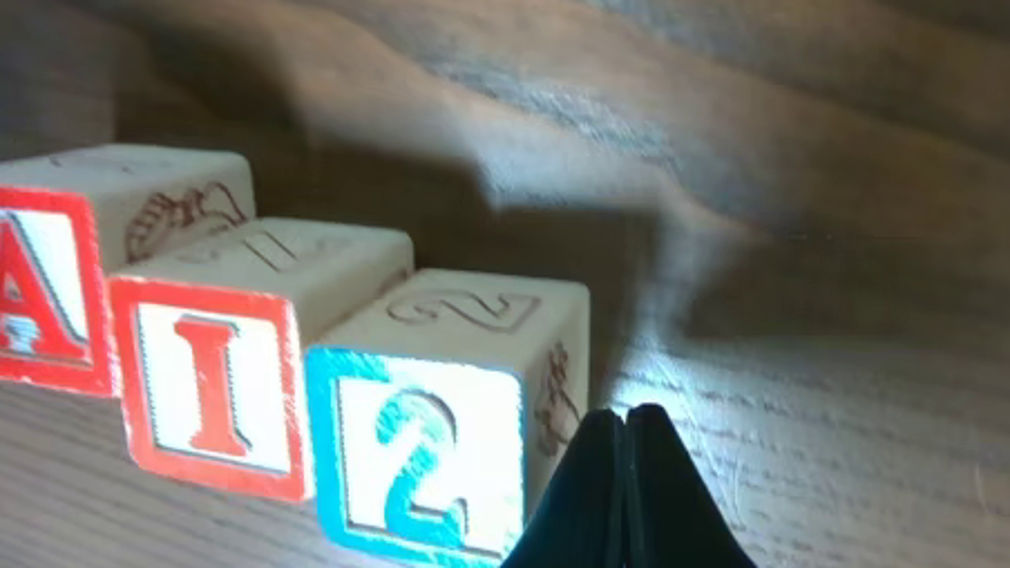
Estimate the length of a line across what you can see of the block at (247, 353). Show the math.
Real size ≈ 4.0 cm
Edges: (225, 487), (269, 221)
Apparent size = √((269 − 225)² + (487 − 221)²) = 270 px
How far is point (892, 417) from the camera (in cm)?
10.6
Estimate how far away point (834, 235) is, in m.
0.102
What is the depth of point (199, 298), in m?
0.093
